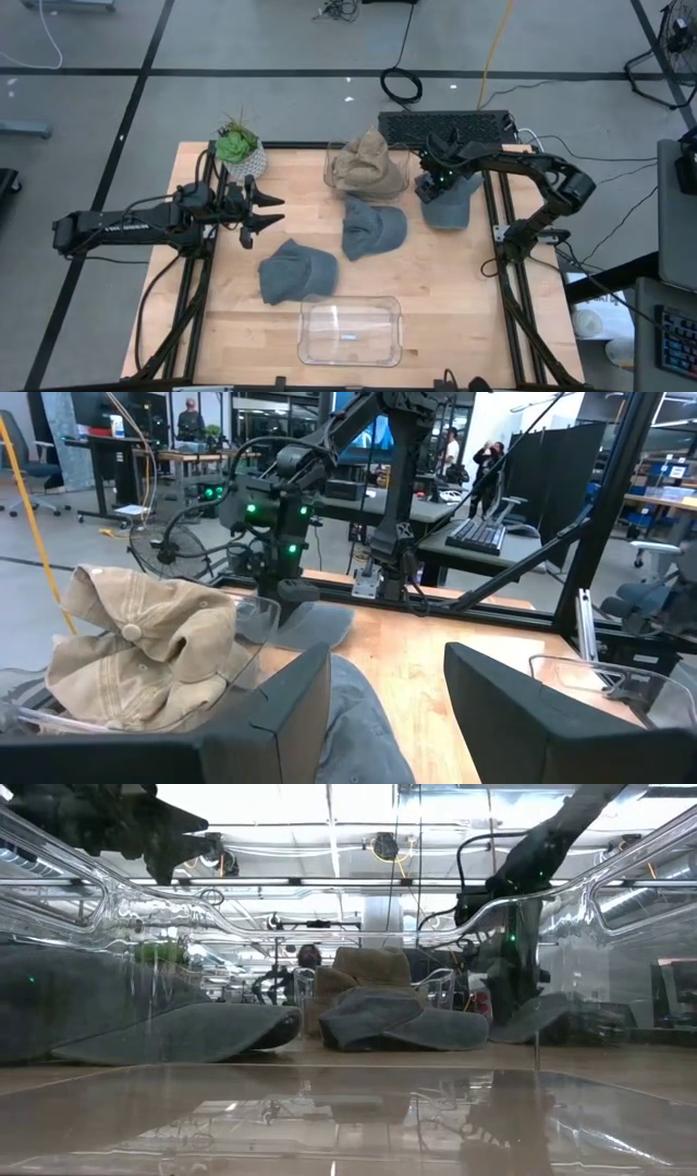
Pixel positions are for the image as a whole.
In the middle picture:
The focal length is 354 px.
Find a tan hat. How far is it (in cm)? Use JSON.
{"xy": [143, 648], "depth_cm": 34.1}
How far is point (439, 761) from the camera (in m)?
0.396
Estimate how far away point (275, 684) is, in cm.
7.7
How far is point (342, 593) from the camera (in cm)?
77.7
